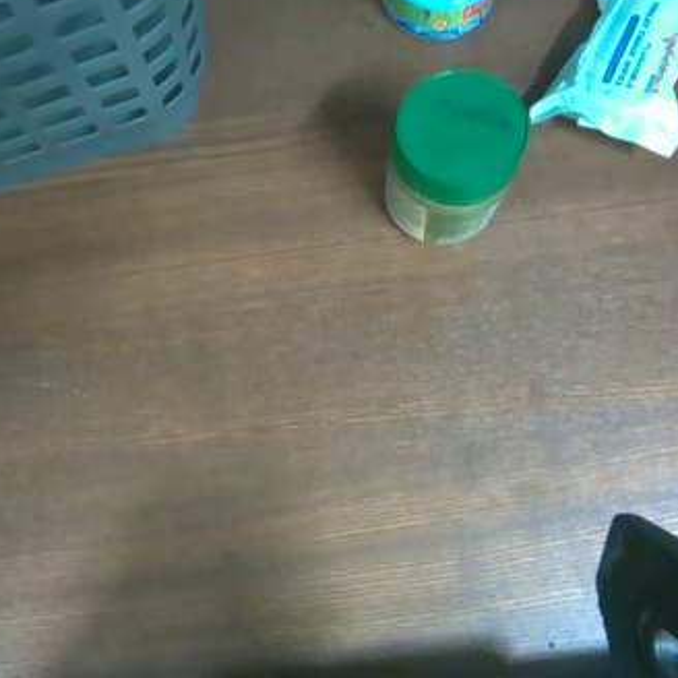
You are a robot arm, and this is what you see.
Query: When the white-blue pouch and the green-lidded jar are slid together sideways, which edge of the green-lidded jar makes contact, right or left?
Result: right
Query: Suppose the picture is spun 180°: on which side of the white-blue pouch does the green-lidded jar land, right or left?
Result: right
